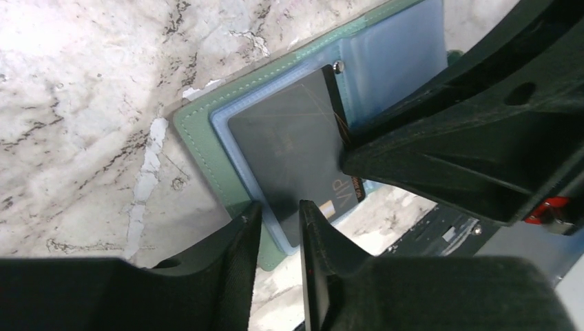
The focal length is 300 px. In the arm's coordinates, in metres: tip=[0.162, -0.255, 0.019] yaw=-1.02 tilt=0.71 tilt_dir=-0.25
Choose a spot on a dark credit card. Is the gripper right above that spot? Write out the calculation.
Dark credit card: pixel (288, 129)
Spot straight below the gripper: (277, 204)
Offset right in the picture ≈ 0.007 m
Offset up in the picture ≈ 0.038 m
Picture right, in the arm's axes = (cos(yaw), sin(yaw)) = (cos(-1.02), sin(-1.02)) = (0.523, -0.852)
Picture up, in the arm's axes = (-sin(yaw), cos(yaw)) = (0.852, 0.523)
Move = offset right · picture right + offset up · picture up = 0.007 · (0.523, -0.852) + 0.038 · (0.852, 0.523) = (0.036, 0.014) m
New position = tip + move = (0.162, -0.255) + (0.036, 0.014) = (0.198, -0.241) m
Length of the move = √(0.036² + 0.014²) = 0.039 m
Lined up (within 0.02 m)? 0.039 ≥ 0.02, so no
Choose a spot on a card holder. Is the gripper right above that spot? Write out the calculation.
Card holder: pixel (388, 45)
Spot straight below the gripper: (277, 204)
Offset right in the picture ≈ 0.064 m
Offset up in the picture ≈ 0.074 m
Picture right, in the arm's axes = (cos(yaw), sin(yaw)) = (cos(-1.02), sin(-1.02)) = (0.523, -0.852)
Picture up, in the arm's axes = (-sin(yaw), cos(yaw)) = (0.852, 0.523)
Move = offset right · picture right + offset up · picture up = 0.064 · (0.523, -0.852) + 0.074 · (0.852, 0.523) = (0.097, -0.016) m
New position = tip + move = (0.162, -0.255) + (0.097, -0.016) = (0.259, -0.271) m
Length of the move = √(0.097² + (-0.016)²) = 0.098 m
Lined up (within 0.02 m)? 0.098 ≥ 0.02, so no
